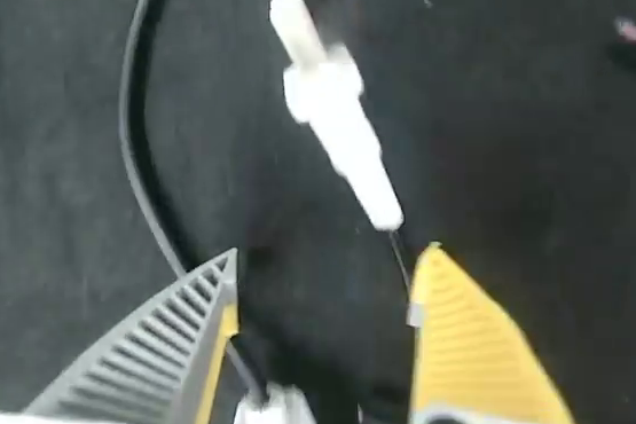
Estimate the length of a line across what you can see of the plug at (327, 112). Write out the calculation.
True size ≈ 1.3 cm
Edge pixels: (298, 122), (360, 103)
Size in pixels = √((360 - 298)² + (122 - 103)²) = 65 px
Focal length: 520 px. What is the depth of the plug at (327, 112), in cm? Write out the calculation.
Distance from the camera = focal length · true size / size in pixels = 520 · 1.3 / 65 = 10.4 cm
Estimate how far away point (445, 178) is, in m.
0.116
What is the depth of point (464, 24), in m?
0.105
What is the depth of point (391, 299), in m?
0.126
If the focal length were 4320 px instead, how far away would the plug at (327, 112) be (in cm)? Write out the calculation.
Distance from the camera = focal length · true size / size in pixels = 4320 · 1.3 / 65 = 86.4 cm
